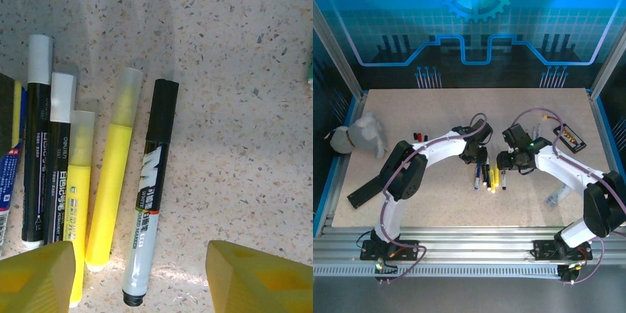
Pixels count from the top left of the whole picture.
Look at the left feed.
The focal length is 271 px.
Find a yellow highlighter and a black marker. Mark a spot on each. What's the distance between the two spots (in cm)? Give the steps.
Yellow highlighter: at (111, 185), depth ≈ 17.3 cm
Black marker: at (149, 207), depth ≈ 16.5 cm
Gap across the image ≈ 2.7 cm
Depth gap = 17.3 - 16.5 = 0.8 cm
Total distance = √(gap across the image² + depth gap²) = √(2.7² + 0.8²) = 2.8 cm
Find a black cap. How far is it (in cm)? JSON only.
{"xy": [163, 111], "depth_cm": 16.3}
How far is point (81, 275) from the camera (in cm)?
18.3
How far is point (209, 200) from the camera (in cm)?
17.4
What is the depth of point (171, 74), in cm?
17.2
